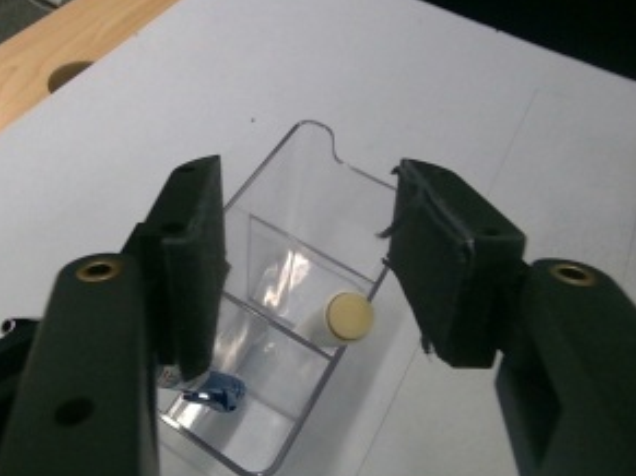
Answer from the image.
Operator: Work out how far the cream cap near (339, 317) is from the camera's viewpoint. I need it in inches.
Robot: 4 inches
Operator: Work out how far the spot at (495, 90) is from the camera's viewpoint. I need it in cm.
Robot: 39 centimetres
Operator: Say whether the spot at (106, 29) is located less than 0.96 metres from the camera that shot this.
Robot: Yep
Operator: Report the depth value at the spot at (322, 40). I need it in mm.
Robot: 397 millimetres
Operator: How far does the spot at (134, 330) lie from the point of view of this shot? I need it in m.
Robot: 0.06 metres
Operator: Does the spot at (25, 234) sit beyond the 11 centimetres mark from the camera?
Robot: Yep
